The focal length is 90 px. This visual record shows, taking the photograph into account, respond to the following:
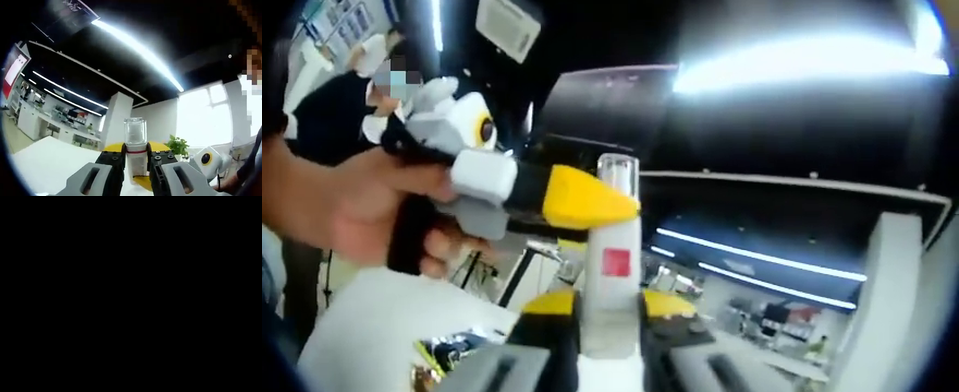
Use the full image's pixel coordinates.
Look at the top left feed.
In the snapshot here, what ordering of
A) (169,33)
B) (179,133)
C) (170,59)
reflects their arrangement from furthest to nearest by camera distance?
(179,133) > (170,59) > (169,33)

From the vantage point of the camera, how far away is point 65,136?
1.509 m

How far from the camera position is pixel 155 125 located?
119.34 inches

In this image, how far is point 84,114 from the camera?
4.443 meters

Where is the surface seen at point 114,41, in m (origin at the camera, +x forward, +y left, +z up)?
(1.543, 0.467, 1.389)

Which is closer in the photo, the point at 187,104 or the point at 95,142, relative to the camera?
the point at 187,104

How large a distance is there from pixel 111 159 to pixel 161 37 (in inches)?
79.25

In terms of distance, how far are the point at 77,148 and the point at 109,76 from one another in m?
2.380

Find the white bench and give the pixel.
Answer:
(49, 163)

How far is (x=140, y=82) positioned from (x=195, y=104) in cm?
190.1

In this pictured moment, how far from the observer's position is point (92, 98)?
4.179m

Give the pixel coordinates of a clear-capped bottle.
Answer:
[135, 141]

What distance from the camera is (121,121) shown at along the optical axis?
2.954 meters

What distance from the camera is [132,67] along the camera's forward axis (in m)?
2.214

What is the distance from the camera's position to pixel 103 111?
4953 mm

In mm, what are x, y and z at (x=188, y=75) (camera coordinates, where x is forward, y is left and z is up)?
(2143, -1587, 822)

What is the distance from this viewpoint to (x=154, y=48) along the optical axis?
164.9 cm

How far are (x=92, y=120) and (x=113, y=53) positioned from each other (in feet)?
13.472

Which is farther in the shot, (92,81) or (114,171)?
(92,81)
